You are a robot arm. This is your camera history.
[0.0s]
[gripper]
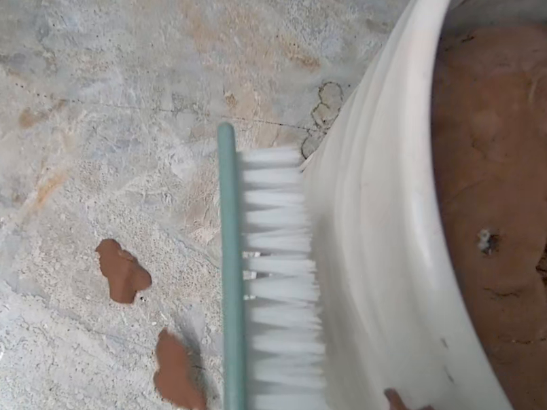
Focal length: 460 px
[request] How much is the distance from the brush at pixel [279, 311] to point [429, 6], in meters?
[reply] 0.066
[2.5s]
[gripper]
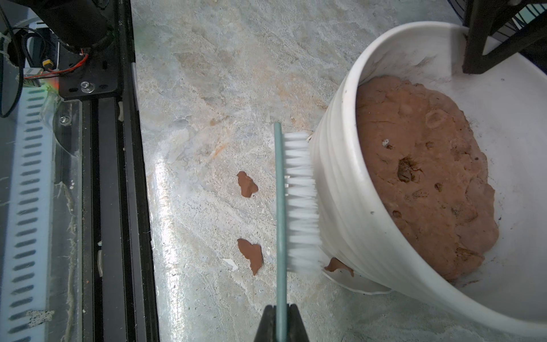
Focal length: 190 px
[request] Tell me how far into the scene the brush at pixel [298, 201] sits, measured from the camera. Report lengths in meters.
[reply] 0.095
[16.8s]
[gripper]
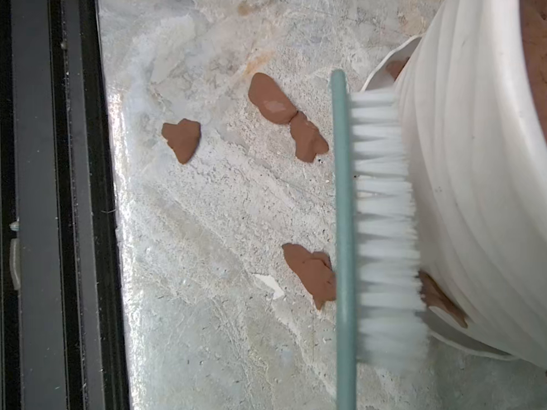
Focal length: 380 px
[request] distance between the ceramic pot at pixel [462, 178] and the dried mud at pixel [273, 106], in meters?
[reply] 0.159
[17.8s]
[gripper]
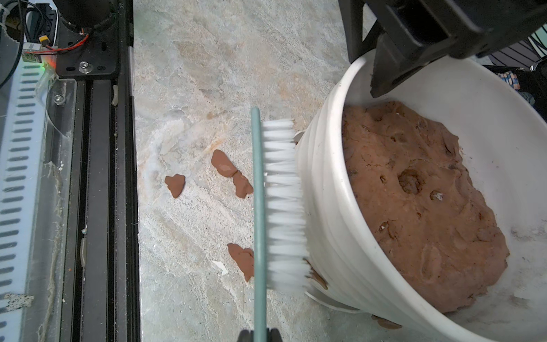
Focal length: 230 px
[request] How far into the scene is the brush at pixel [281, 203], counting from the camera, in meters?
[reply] 0.097
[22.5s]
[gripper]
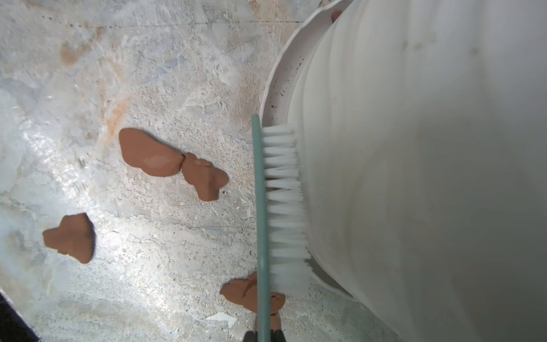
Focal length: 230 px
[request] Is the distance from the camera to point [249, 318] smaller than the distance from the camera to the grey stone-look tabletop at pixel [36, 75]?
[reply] No
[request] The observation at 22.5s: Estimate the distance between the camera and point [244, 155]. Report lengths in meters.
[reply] 0.155
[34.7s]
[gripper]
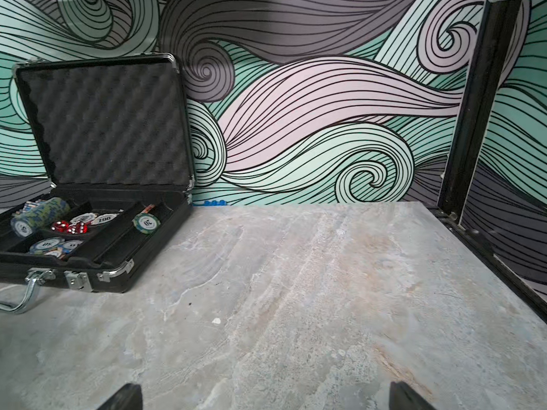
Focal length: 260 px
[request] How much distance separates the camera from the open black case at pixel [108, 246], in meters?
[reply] 0.327
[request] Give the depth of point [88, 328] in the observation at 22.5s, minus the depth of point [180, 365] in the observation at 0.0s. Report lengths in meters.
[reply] -0.093
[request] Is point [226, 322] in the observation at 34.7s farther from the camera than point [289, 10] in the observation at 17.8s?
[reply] No
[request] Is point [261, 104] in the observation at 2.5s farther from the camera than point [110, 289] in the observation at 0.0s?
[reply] Yes
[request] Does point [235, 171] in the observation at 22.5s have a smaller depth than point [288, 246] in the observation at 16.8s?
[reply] Yes
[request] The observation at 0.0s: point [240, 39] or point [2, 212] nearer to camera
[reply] point [2, 212]
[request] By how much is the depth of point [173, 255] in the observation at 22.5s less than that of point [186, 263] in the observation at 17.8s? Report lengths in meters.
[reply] 0.101
